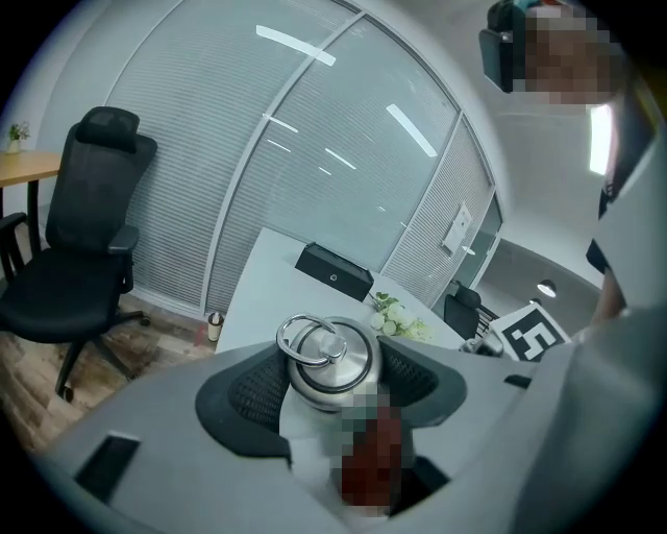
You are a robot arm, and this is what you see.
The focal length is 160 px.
Pixel (260,292) is at a depth of 303 mm.
Relative to the camera, pixel (192,305) sits at a depth of 815 mm.
The distance from the camera to pixel (254,164) is 660 mm.
